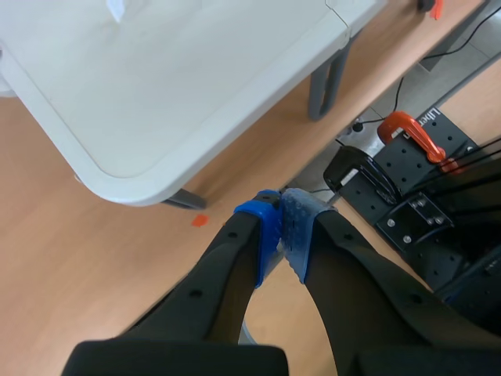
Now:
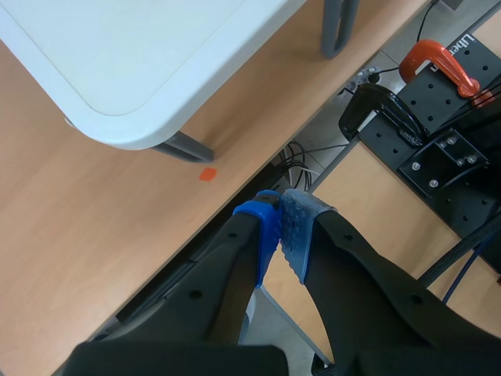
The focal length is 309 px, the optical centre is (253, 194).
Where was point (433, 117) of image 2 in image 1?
[406, 178]
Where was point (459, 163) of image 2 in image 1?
[429, 222]
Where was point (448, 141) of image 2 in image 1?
[418, 203]
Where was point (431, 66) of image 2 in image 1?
[404, 133]
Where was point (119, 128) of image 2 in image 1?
[126, 189]
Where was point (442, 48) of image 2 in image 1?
[413, 120]
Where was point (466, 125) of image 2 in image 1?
[433, 191]
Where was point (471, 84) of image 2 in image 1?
[438, 152]
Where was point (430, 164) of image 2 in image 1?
[404, 222]
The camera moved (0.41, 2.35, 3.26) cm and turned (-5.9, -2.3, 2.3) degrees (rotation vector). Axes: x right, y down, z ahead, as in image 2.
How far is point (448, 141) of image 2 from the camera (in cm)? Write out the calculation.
Same point in image 1: (418, 203)
Lens distortion: small
Without the rotation = (418, 203) rotated by (5.9, 2.3, -2.3) degrees = (435, 164)
Disparity in y = 164 − 141 = 23 px
Pixels from centre = 164 − 194 = -30 px
Depth = (focal length × move down − pixels from centre × move ahead) / disparity = (309 × 2.35 − (-30) × 3.26) / 23 = (726.15 − (-97.8)) / 23 = 823.95 / 23 = 35.8 cm
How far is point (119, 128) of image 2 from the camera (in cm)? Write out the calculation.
Same point in image 1: (126, 189)
Lens distortion: small
Without the rotation = (126, 189) rotated by (5.9, 2.3, -2.3) degrees = (139, 162)
Disparity in y = 162 − 128 = 34 px
Pixels from centre = 162 − 194 = -32 px
Depth = (focal length × move down − pixels from centre × move ahead) / disparity = (309 × 2.35 − (-32) × 3.26) / 34 = (726.15 − (-104.32)) / 34 = 830.47 / 34 = 24.4 cm
